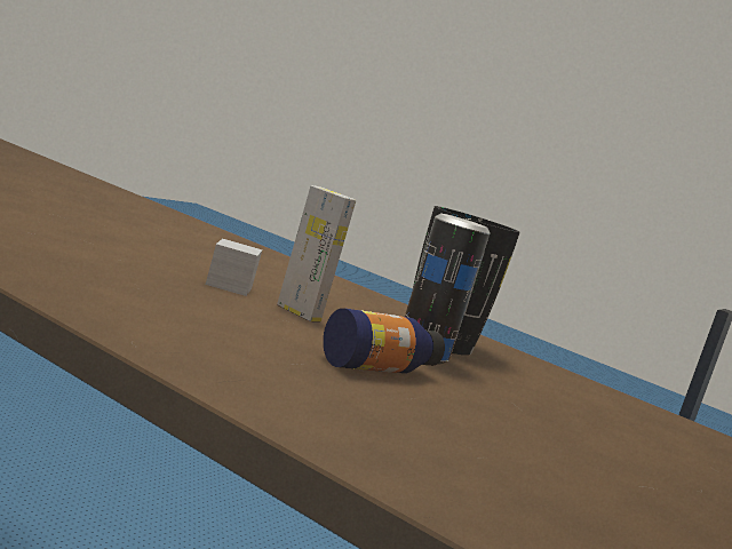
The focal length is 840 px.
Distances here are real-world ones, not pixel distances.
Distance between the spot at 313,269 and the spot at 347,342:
154 millimetres
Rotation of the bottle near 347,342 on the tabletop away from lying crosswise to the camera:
34°
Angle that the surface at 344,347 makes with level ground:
90°
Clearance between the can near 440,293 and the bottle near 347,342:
28 millimetres
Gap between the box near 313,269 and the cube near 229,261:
31 millimetres
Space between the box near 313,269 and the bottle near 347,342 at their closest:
97 millimetres
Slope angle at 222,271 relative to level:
90°
